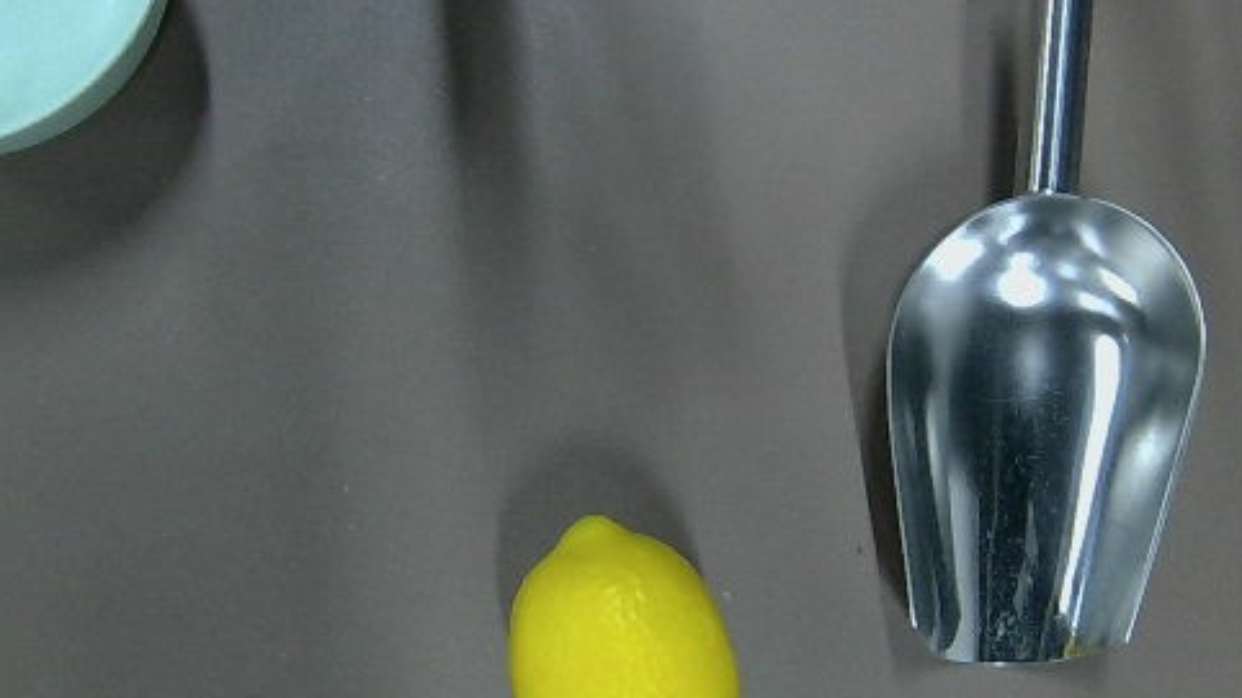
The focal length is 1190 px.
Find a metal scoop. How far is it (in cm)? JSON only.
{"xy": [1047, 341], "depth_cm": 36.5}
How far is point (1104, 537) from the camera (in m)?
0.37
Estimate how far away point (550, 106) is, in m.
0.40
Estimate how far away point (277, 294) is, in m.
0.38
